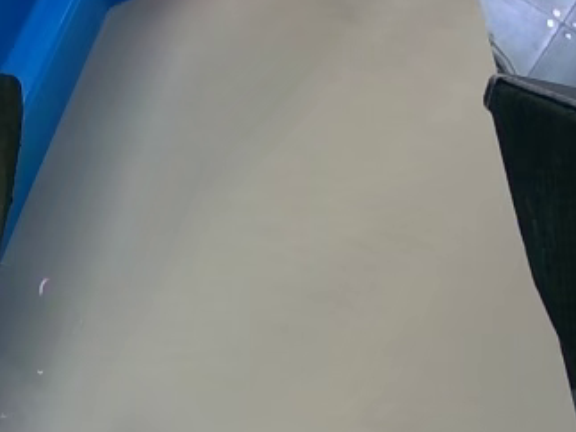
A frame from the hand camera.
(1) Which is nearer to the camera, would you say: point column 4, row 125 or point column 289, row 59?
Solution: Closer: point column 4, row 125
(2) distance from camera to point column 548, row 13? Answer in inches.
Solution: It's roughly 60.2 inches from the lens.
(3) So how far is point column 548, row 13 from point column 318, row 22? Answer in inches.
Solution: My estimate is 55.2 inches.
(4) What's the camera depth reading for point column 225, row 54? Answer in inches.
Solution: About 10.4 inches.
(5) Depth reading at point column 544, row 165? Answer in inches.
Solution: The camera is 3.5 inches from point column 544, row 165.
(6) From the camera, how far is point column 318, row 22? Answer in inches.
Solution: About 11.3 inches from the camera.
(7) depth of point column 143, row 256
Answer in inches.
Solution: The depth is 8.6 inches.
